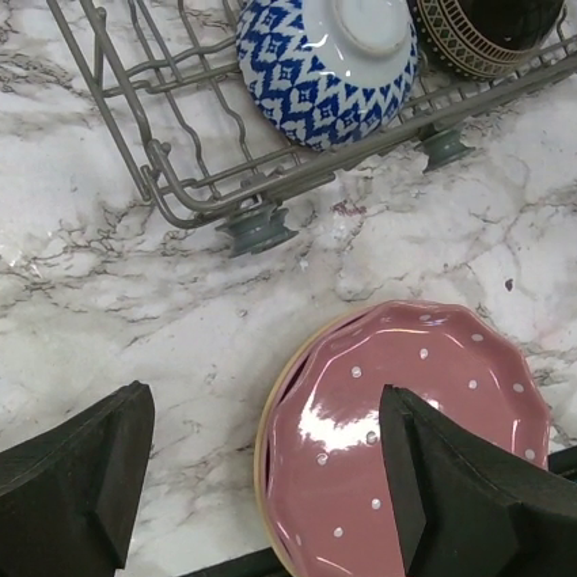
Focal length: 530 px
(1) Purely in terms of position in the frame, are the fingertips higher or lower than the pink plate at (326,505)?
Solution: Higher.
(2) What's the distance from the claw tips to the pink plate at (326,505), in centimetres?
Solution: 19.5 centimetres.
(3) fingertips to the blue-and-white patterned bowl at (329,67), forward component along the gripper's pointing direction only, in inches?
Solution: 8.4 inches.
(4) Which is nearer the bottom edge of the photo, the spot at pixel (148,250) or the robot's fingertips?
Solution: The robot's fingertips.
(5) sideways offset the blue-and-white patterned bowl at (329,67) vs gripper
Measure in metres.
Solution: 0.028 metres right.
